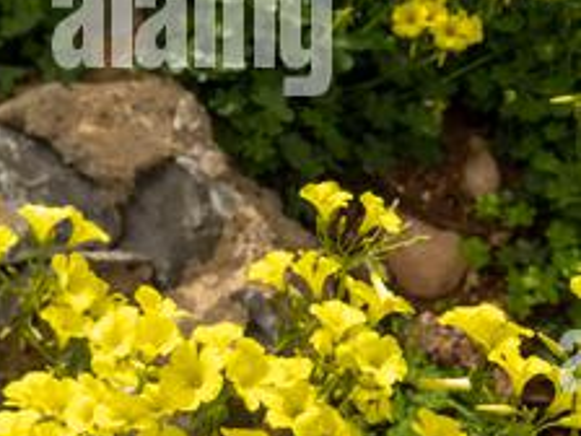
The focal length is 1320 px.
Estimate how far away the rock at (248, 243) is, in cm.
93.6
